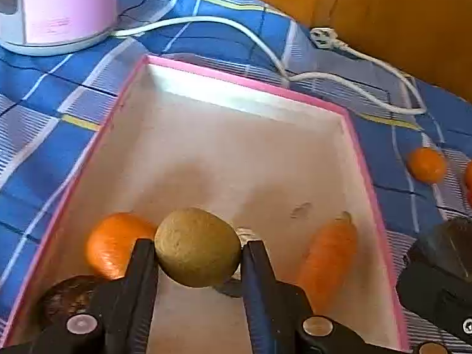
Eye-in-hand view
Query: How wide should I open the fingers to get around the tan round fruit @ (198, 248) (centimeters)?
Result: 2.6 centimeters
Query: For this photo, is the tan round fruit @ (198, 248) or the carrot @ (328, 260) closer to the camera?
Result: the tan round fruit
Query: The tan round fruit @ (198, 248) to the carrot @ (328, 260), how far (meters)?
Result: 0.124 meters
